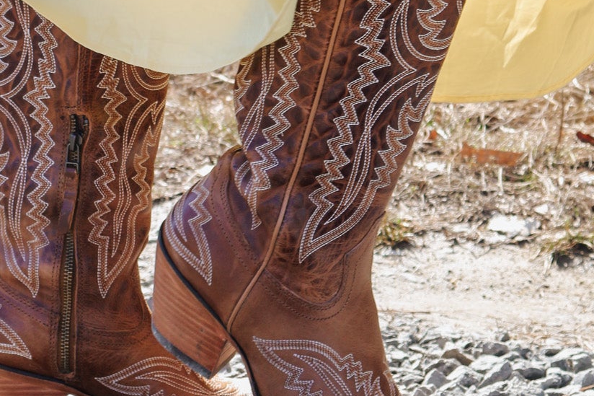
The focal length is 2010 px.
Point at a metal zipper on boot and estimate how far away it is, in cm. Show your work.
Pixel: (69, 244)
Opposite edges: (63, 374), (75, 115)
Span in the image = sqrt((75 - 63)^2 + (374 - 115)^2) = 259 px
Physical span ≈ 18.1 cm
Distance from the camera = focal length * physical span / span in the image = 2010 * 18.1 / 259 = 140.5 cm
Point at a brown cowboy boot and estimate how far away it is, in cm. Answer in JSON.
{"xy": [342, 141], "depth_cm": 129.4}
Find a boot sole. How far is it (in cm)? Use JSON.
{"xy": [221, 343], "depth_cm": 135.3}
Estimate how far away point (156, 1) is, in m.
1.273
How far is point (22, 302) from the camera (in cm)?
140.6
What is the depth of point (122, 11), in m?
1.278
